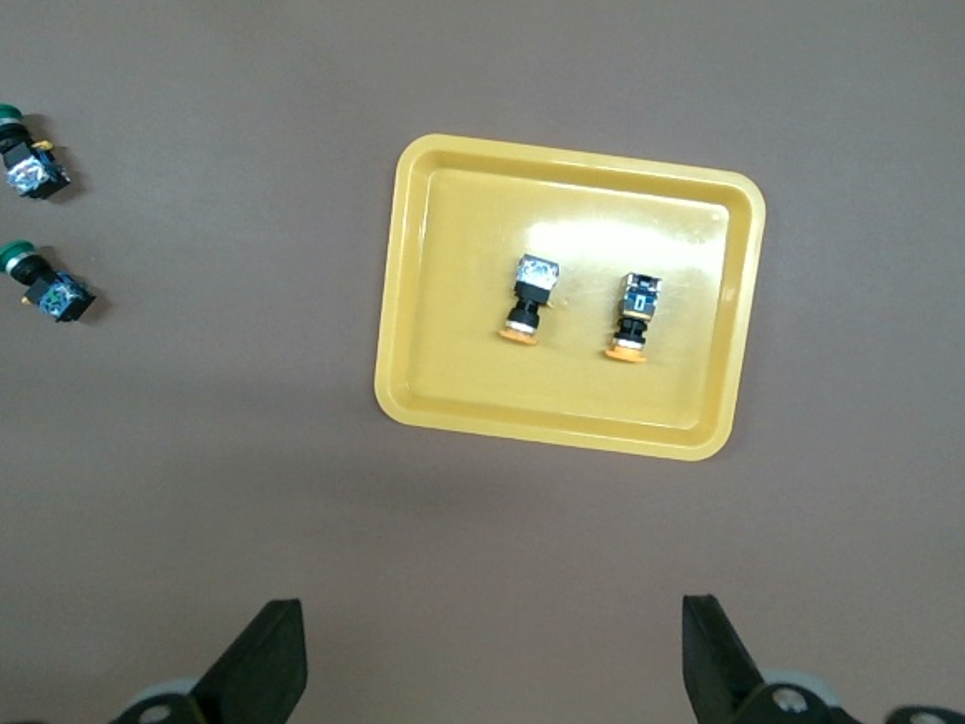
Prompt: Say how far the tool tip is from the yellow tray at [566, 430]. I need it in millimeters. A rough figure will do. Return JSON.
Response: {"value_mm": 440}

